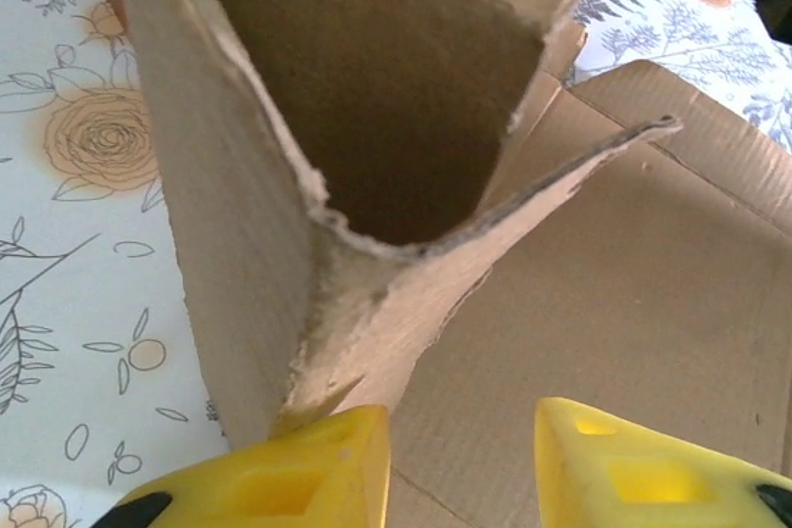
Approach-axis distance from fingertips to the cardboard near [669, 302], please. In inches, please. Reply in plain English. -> The fingertips would draw level with the cardboard near [669, 302] after a forward move of 4.6 inches.
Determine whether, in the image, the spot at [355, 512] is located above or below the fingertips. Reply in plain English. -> The spot at [355, 512] appears below the fingertips in the image.
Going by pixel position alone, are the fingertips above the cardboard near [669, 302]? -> No.
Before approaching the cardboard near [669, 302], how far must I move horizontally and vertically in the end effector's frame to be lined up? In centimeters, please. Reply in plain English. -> To line the gripper up with the cardboard near [669, 302] in its own frame, it should move 8.4 centimeters to the right and 5.3 centimeters down.
